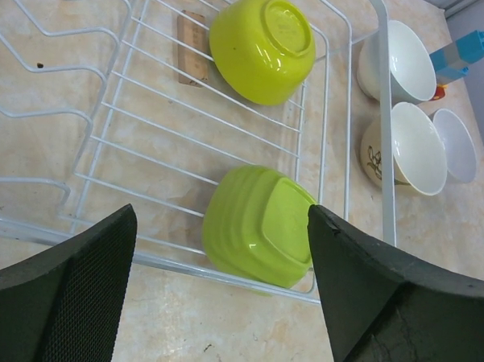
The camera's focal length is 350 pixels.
> Operator question: is the green bowl at (x=255, y=240) to the gripper's left in this view?
No
> Is the dish rack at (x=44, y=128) left or right of the robot hand? Tell me briefly.
I'd say left.
> How much further along its pointing direction must the tool tip go to reach the level of the green bowl at (x=255, y=240)? Tell me briefly.
About 1.6 inches.
> Would the gripper still be short of the dish rack after advancing 2.2 inches in the direction it points?
Yes
